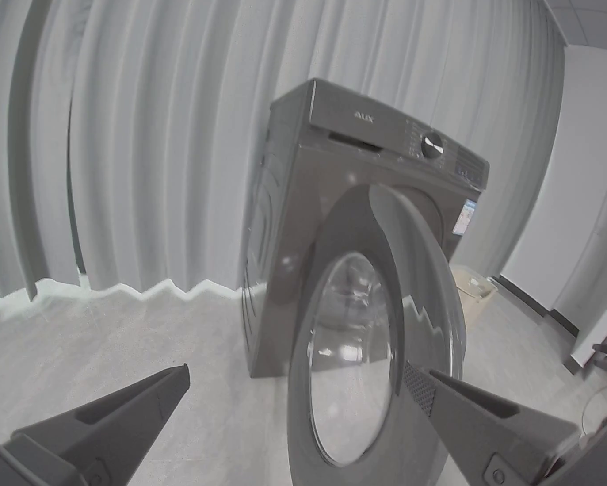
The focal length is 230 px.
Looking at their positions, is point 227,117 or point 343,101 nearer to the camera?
point 343,101

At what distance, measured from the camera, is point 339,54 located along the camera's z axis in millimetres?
788

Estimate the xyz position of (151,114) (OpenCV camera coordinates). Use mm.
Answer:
(-533, -464, 655)

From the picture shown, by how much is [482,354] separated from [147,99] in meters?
1.980

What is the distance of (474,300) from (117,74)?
5.489 feet

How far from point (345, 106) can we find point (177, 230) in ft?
2.586

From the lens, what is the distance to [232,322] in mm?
909

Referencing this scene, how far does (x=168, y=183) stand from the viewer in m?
0.787

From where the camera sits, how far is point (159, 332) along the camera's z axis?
746 millimetres

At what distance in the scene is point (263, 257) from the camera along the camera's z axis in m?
0.565

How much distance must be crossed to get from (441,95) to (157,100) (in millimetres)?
1284

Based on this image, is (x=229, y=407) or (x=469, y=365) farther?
(x=469, y=365)

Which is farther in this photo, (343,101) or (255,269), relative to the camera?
(255,269)

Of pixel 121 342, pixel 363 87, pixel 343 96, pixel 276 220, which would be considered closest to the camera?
pixel 343 96

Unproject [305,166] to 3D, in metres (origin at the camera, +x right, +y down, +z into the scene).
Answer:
(0.004, -0.143, 0.417)

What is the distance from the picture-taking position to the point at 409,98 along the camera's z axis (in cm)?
92.9

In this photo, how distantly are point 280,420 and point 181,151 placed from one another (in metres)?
0.966

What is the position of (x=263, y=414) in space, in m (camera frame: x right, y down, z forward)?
(-0.116, 0.523, 0.586)

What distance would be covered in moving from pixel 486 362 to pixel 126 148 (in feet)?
6.399

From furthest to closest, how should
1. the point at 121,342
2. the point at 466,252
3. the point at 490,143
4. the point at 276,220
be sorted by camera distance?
the point at 466,252 → the point at 490,143 → the point at 121,342 → the point at 276,220

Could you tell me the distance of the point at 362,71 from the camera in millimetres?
794

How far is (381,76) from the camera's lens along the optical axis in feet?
2.789

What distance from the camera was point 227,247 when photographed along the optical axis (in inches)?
38.30
